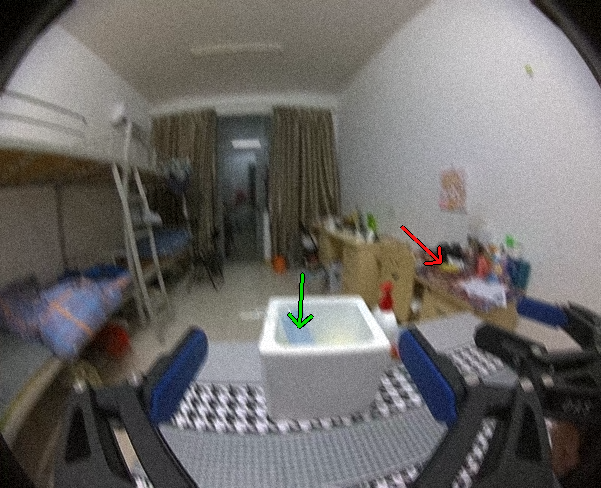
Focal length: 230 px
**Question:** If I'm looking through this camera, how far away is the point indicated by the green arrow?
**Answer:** 1.2 ft

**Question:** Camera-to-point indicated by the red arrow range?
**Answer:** 4.3 ft

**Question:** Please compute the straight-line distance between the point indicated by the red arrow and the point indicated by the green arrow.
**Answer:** 4.2 ft

